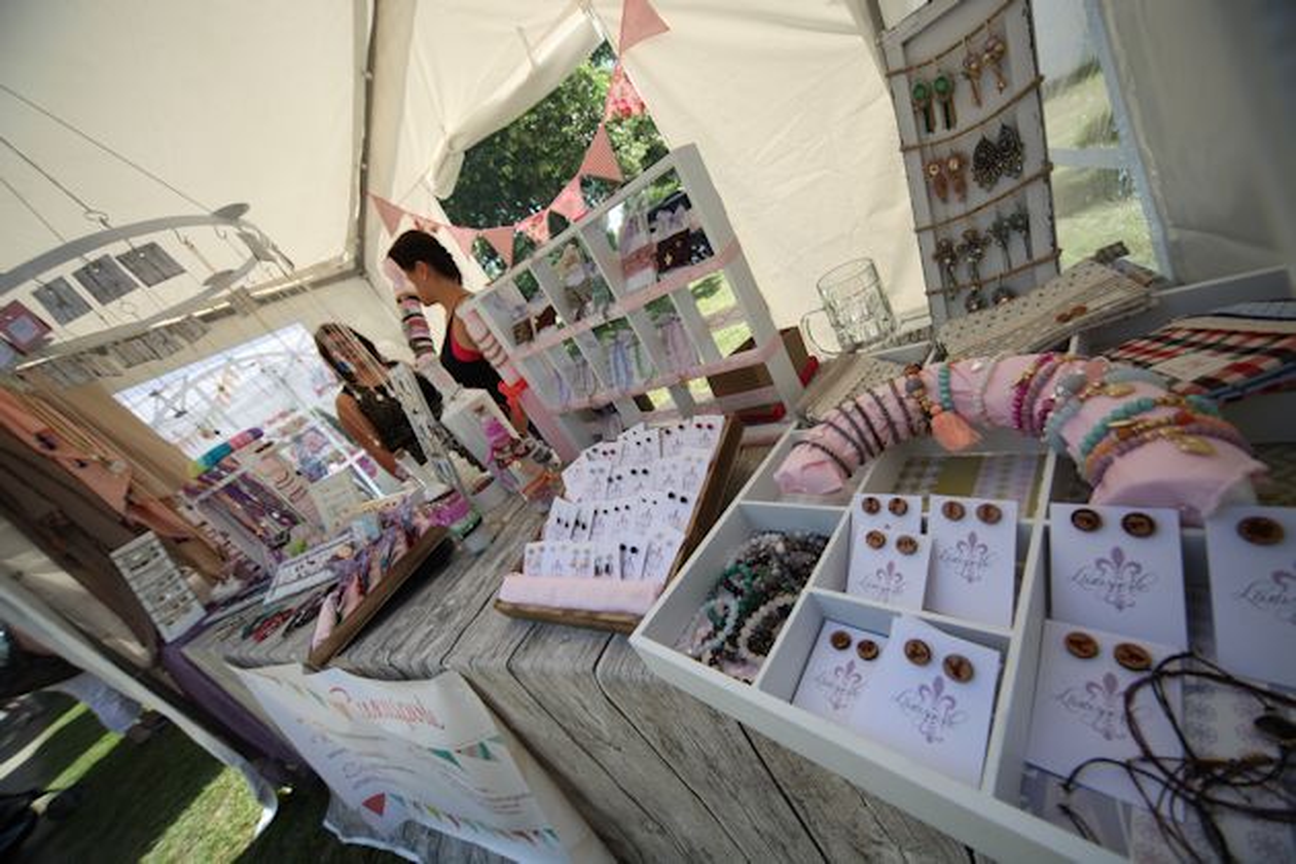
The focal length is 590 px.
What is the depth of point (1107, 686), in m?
0.260
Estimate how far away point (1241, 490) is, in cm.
25.2
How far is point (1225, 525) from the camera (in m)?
0.253
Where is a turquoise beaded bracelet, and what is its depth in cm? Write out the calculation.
Pixel: (1134, 412)
Opposite edges: (1081, 441), (1208, 400)
Size in the image = sqrt((1208 - 1081)^2 + (441 - 400)^2) = 133 px
True size: about 6.7 cm
Depth = focal length * true size / size in the image = 590 * 6.7 / 133 = 29.7 cm
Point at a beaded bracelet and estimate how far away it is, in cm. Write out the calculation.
Pixel: (1171, 435)
Opposite edges: (1091, 461), (1237, 430)
Size in the image = sqrt((1237 - 1091)^2 + (461 - 430)^2) = 149 px
True size: about 6.8 cm
Depth = focal length * true size / size in the image = 590 * 6.8 / 149 = 26.9 cm
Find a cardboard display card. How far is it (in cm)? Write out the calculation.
Pixel: (1095, 710)
Opposite edges: (1068, 624), (1126, 801)
Size in the image = sqrt((1126 - 1068)^2 + (801 - 624)^2) = 186 px
True size: about 8.3 cm
Depth = focal length * true size / size in the image = 590 * 8.3 / 186 = 26.3 cm
